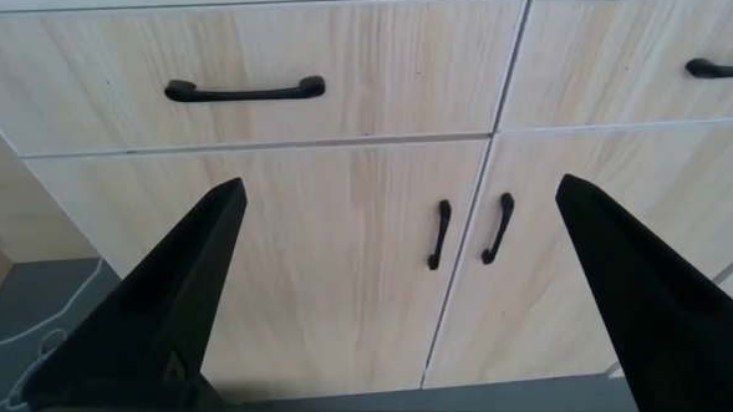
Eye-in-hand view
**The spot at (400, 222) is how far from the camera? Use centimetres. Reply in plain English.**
The spot at (400, 222) is at a depth of 54.1 centimetres.

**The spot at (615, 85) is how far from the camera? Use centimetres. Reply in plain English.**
The spot at (615, 85) is at a depth of 39.6 centimetres.

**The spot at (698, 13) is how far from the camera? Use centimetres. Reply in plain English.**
The spot at (698, 13) is at a depth of 34.6 centimetres.

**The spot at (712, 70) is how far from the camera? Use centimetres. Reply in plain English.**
The spot at (712, 70) is at a depth of 37.1 centimetres.

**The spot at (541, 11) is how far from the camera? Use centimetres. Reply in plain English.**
The spot at (541, 11) is at a depth of 33.7 centimetres.

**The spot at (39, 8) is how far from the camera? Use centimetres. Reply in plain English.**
The spot at (39, 8) is at a depth of 29.1 centimetres.

